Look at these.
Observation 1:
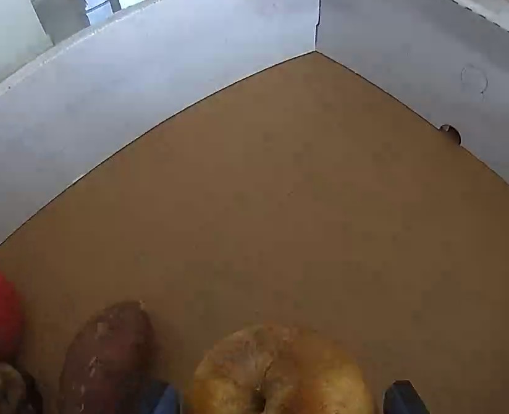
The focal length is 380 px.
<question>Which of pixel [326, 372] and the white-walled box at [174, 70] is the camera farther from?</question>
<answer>the white-walled box at [174, 70]</answer>
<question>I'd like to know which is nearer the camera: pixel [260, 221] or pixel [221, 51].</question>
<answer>pixel [260, 221]</answer>
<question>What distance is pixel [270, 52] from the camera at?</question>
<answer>28.9 cm</answer>
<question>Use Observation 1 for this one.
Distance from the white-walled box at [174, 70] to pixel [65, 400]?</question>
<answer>20.8 cm</answer>
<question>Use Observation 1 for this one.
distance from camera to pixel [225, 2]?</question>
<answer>23.1 cm</answer>
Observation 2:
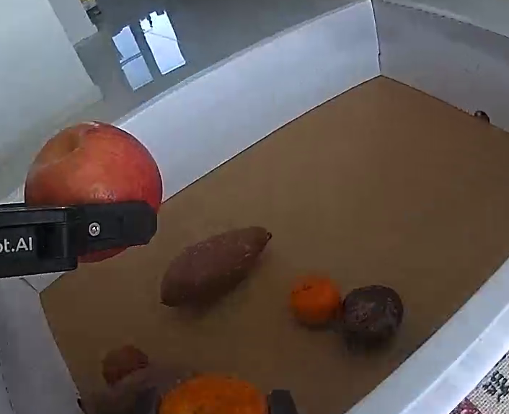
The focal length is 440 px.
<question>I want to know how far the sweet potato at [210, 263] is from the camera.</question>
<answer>31.1 cm</answer>
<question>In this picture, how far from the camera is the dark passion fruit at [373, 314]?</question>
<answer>25.3 cm</answer>
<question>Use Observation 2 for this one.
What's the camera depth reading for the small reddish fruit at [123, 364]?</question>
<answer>26.9 cm</answer>
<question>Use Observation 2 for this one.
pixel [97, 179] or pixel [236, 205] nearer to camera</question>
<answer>pixel [97, 179]</answer>
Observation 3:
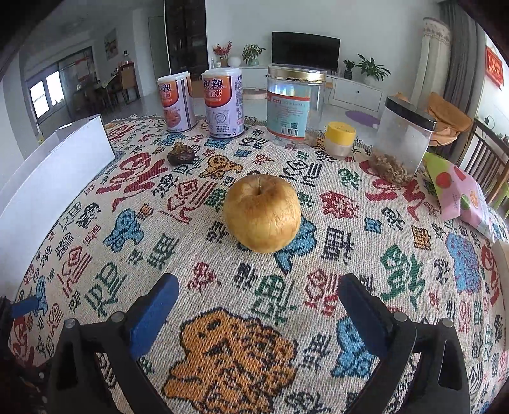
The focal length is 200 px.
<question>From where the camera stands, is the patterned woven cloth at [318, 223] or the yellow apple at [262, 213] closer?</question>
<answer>the yellow apple</answer>
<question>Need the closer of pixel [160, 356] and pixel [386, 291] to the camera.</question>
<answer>pixel [160, 356]</answer>
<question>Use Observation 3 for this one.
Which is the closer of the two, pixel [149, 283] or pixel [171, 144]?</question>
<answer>pixel [149, 283]</answer>
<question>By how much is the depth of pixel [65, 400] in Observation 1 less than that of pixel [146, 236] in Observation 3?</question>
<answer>5.1 cm</answer>
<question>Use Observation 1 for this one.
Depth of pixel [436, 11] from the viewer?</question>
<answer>19.9 cm</answer>
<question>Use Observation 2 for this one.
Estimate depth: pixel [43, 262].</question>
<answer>13.7 cm</answer>
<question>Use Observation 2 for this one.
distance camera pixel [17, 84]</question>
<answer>168.8 cm</answer>
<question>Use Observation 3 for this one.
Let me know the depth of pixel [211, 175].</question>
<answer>24.6 cm</answer>
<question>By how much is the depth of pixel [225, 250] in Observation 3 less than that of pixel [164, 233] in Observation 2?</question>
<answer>21.1 cm</answer>
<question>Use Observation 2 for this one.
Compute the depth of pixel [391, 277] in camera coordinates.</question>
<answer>29.7 cm</answer>
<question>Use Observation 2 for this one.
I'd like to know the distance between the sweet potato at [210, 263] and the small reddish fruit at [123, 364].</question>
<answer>9.3 cm</answer>
